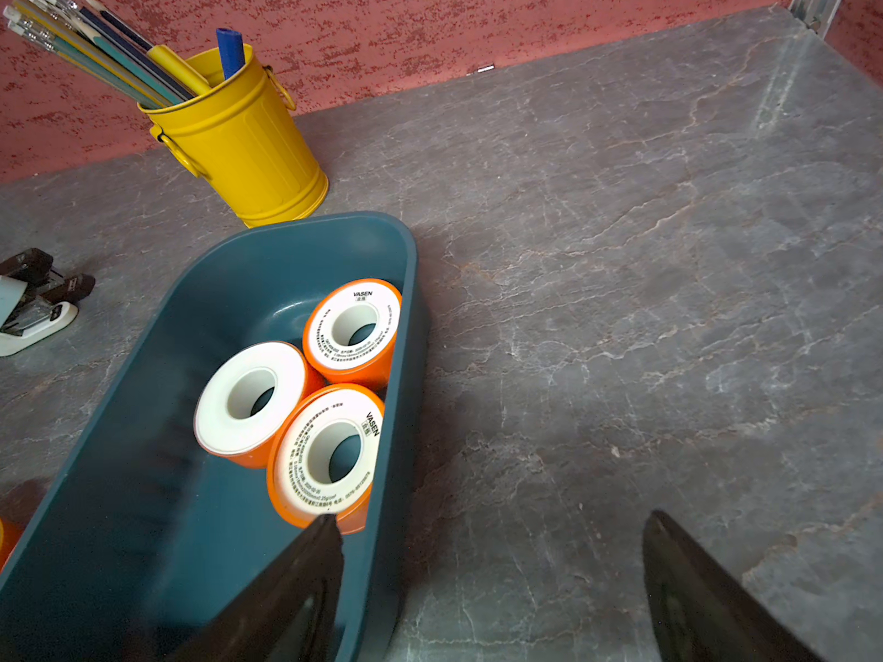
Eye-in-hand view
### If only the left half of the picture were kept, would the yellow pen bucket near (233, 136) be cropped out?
No.

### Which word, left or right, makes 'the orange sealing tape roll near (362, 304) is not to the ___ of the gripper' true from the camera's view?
Right.

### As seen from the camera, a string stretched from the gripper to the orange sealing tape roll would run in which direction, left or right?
Left.

